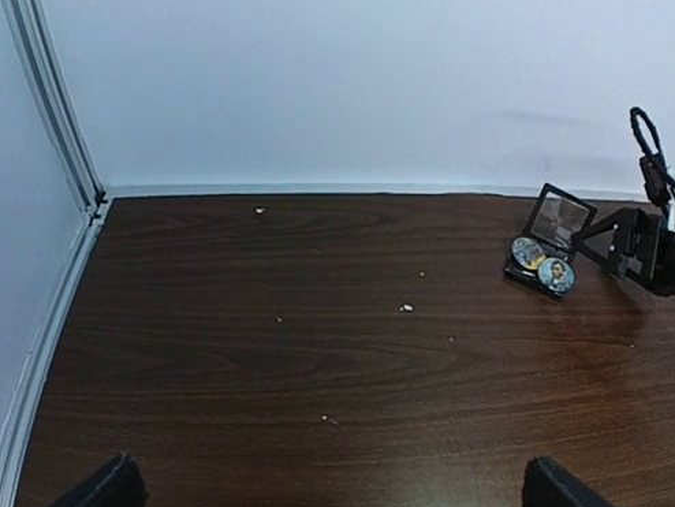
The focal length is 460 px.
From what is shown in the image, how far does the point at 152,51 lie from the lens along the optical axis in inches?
18.04

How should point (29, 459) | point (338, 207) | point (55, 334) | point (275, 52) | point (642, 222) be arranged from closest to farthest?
point (29, 459) < point (642, 222) < point (55, 334) < point (275, 52) < point (338, 207)

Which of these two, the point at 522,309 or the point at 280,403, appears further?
the point at 522,309

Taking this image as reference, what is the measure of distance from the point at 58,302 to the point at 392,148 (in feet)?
1.449

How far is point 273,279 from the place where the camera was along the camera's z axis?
47.5cm

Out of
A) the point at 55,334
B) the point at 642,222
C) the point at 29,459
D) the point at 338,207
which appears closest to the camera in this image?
the point at 29,459

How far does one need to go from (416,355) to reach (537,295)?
160mm

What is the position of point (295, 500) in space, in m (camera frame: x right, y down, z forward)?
(-0.032, 0.194, 0.325)

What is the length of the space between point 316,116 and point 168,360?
1.059 feet

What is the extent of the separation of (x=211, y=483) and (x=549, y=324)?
0.360 m

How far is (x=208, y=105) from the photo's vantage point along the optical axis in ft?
1.693

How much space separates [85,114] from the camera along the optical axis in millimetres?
507

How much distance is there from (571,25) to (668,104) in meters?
0.211

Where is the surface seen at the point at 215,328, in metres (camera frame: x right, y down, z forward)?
(-0.119, 0.073, 0.432)

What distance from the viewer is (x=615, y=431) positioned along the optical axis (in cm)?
35.8

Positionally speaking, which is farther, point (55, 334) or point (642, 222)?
point (55, 334)

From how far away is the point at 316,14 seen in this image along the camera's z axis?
0.441 m

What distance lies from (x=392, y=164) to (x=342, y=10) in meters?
0.215

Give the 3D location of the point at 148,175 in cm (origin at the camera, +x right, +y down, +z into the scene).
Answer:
(-25.7, -10.6, 58.4)

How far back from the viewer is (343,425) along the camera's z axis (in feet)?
1.215

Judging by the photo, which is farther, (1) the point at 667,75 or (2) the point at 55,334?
(1) the point at 667,75

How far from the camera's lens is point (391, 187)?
591 millimetres

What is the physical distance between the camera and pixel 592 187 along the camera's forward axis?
61.9 cm
